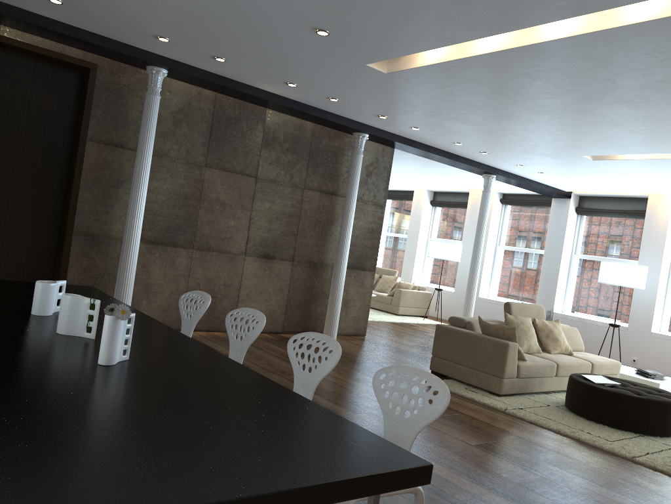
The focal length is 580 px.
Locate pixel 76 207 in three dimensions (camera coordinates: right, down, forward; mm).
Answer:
(-2739, -468, 6143)

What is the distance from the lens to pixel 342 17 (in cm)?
435

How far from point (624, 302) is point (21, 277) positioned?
31.7 ft

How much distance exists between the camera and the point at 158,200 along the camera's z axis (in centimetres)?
668

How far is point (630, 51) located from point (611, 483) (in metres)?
3.02

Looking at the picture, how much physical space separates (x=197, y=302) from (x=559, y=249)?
29.6 feet

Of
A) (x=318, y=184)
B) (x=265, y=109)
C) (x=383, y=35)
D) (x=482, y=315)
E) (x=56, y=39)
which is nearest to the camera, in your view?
(x=383, y=35)

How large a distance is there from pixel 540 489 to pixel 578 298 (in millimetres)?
8405

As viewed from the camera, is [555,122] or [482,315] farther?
[482,315]

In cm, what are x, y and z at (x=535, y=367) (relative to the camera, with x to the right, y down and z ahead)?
(217, 125, 630)

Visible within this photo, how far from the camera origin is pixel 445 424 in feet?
15.5

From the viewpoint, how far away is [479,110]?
250 inches

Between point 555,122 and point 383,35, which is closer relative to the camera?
point 383,35

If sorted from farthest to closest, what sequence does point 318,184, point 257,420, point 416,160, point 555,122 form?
point 416,160 > point 318,184 > point 555,122 > point 257,420

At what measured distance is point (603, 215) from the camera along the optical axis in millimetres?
11002

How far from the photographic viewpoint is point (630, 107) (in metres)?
5.43

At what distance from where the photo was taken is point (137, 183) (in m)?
6.23

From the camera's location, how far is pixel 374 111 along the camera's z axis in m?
7.14

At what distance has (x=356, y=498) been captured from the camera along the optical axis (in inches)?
58.3

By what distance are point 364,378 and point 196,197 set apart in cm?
294

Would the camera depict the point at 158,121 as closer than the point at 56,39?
No

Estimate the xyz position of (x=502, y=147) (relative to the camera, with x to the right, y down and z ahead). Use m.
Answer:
(2.32, -1.44, 8.08)

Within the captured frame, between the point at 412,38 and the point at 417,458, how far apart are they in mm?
3672
